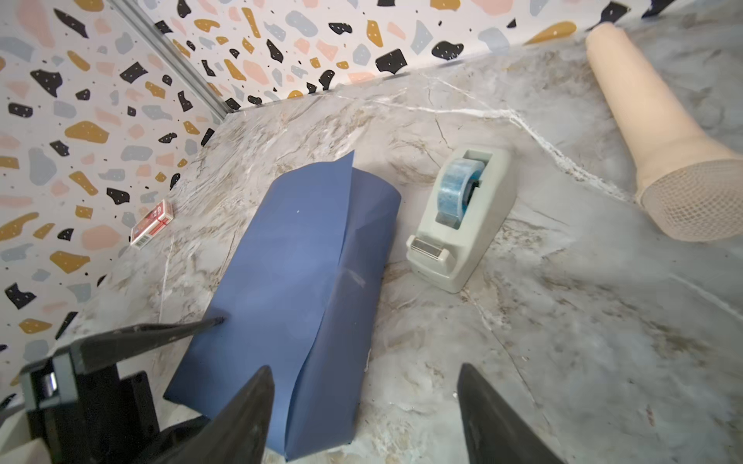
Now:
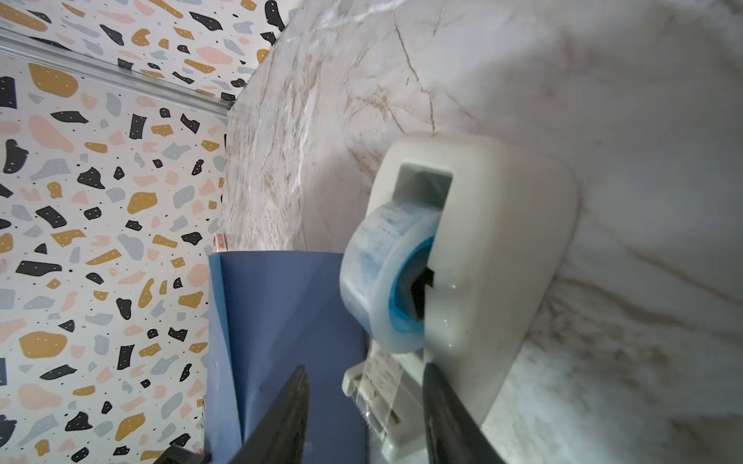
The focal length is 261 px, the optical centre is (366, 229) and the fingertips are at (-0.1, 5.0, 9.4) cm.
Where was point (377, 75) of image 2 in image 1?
[419, 135]
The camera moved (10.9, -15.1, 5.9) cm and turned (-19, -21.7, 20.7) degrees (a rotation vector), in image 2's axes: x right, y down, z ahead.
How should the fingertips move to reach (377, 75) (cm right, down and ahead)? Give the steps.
In image 1: (419, 135)
Lens distortion: small
Without the rotation = (419, 135) rotated by (19, 21.7, -20.7) degrees = (488, -49)
Disparity in y = -49 - 75 = -124 px
Pixels from centre = -49 - 229 = -278 px
Depth = (focal length * move down - pixels from centre * move ahead) / disparity = (261 * (-15.1) - (-278) * 5.9) / (-124) = (-3941.1 - (-1640.2)) / (-124) = -2300.9 / (-124) = 18.6 cm
Right of the camera ≈ 0.8 cm
Down from the camera ≈ -10.4 cm
Offset = (right, down, depth) - fingertips = (0.8, -10.4, 18.6) - (-0.1, 5.0, 9.4) = (0.9, -15.4, 9.2) cm
Between the fingers? no
